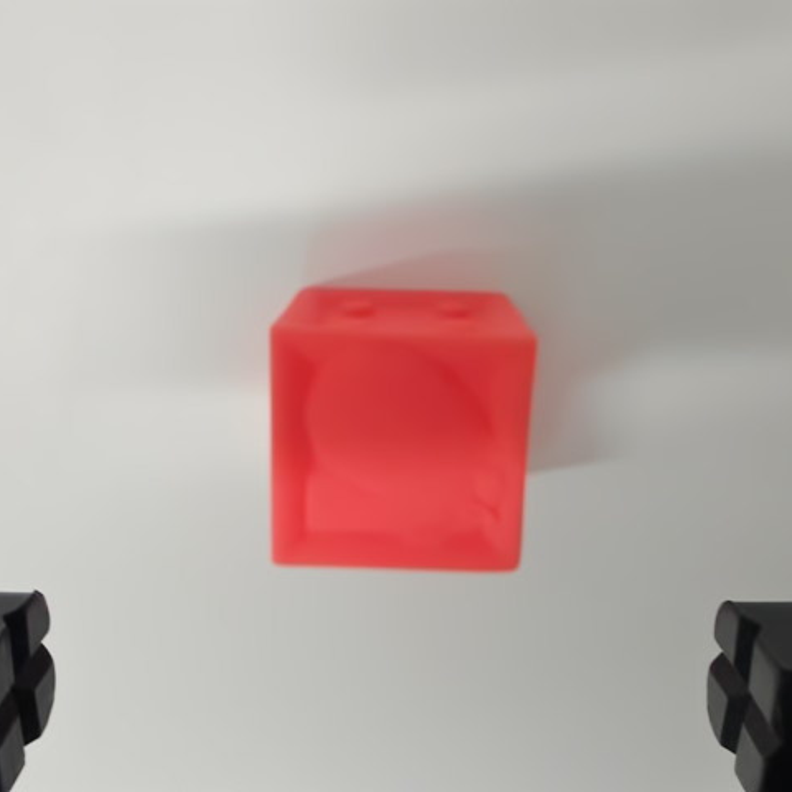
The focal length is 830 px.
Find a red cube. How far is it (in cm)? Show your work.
Pixel: (403, 388)
Edge pixels: (273, 425), (527, 432)
Size in pixels = √((527 − 273)² + (432 − 425)²) = 254 px
Physical size ≈ 5.2 cm
Distance = focal length × physical size ÷ size in pixels = 830 × 5.2 ÷ 254 = 17.0 cm
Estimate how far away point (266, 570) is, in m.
0.240
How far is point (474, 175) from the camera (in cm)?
20.8
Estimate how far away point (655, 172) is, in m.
0.207
